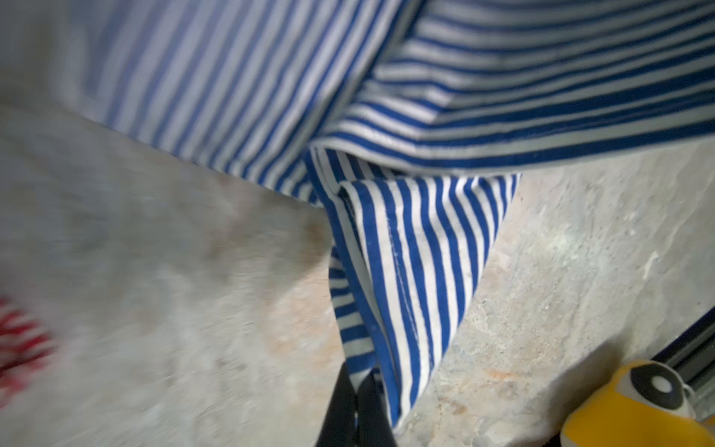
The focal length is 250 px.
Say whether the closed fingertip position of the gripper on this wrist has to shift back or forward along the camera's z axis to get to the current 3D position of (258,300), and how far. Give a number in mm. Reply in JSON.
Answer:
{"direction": "forward", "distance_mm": 68}

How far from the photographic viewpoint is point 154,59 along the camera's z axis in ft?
0.39

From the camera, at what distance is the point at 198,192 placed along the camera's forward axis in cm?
14.1

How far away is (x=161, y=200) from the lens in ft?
0.46

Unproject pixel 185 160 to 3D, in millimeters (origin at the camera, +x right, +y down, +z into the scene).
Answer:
(-91, -34, 137)

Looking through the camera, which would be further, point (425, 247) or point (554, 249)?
point (554, 249)

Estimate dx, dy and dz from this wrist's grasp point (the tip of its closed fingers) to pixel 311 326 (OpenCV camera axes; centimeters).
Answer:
(-2.8, 1.2, 7.7)

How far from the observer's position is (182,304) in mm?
156

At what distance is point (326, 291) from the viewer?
0.545 ft

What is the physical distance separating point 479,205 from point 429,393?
0.500 ft

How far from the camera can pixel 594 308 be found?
202 mm

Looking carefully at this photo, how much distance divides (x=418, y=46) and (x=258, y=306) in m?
0.17

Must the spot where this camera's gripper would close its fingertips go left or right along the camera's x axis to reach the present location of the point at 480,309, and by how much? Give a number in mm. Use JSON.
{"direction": "right", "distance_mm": 96}

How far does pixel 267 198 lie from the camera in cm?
14.7

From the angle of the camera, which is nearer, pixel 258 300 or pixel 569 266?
pixel 258 300

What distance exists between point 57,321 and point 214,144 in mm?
139

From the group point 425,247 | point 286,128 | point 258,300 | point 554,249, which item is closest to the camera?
point 425,247

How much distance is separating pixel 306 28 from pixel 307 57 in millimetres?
11

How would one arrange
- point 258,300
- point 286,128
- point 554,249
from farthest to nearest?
point 554,249 → point 258,300 → point 286,128

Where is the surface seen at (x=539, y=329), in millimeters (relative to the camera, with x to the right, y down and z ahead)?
(148, 76, 199)

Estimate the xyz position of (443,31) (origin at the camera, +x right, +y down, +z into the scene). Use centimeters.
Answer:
(4.3, -8.7, 11.9)

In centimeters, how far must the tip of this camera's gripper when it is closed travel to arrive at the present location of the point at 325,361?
9.5

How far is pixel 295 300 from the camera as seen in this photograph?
16.5 cm

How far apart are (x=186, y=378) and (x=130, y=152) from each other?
136mm

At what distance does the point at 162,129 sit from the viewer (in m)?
0.13

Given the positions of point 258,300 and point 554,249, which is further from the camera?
point 554,249

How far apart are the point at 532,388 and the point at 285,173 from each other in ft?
0.84
